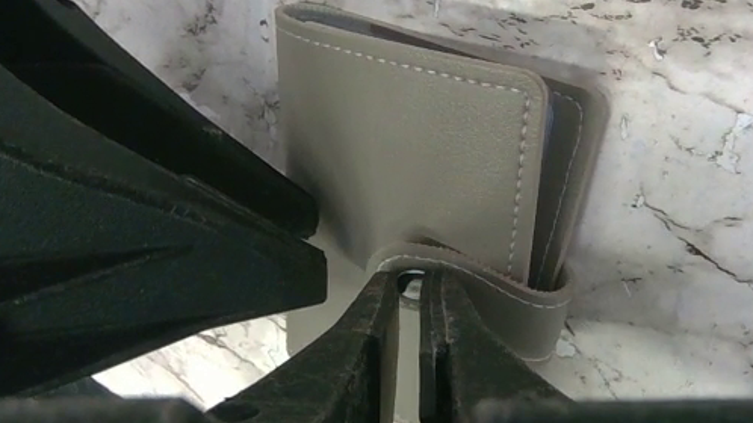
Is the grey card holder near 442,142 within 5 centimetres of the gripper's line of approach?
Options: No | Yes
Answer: Yes
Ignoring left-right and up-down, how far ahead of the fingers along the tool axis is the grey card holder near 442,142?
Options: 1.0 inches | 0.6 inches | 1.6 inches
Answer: 0.6 inches
